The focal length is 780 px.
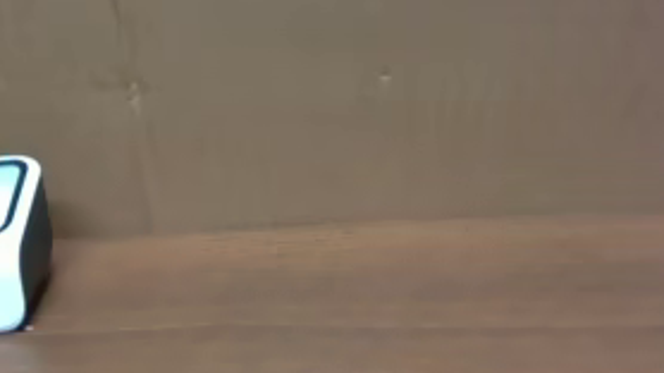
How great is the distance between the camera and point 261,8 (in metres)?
0.584

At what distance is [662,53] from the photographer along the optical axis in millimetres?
596

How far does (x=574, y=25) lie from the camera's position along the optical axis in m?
0.589

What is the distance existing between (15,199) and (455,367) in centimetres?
31.4

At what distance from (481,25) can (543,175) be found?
4.89 inches

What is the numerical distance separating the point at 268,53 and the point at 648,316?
0.311 meters

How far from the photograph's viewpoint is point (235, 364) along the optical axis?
1.482 feet

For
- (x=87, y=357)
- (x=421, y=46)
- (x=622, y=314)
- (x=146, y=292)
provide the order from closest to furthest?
(x=87, y=357), (x=622, y=314), (x=146, y=292), (x=421, y=46)

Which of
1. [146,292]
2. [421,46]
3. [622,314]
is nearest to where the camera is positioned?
[622,314]

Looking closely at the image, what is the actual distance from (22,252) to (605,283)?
0.382 m

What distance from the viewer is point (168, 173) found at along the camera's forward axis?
625mm

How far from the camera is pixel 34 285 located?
521 mm

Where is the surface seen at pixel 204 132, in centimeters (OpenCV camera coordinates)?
(-10.3, -4.3, 61.5)

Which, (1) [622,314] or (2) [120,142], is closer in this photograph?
(1) [622,314]

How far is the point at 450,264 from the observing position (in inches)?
22.18

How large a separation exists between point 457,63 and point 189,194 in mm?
228

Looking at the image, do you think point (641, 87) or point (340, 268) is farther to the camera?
point (641, 87)

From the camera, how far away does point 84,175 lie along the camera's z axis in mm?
627

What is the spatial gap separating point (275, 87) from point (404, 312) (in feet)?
0.672

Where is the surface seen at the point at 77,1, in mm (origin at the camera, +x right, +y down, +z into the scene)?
(-194, -141, 580)

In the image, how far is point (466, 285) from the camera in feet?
1.744

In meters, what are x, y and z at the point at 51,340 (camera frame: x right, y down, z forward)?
(-0.184, 0.101, 0.482)
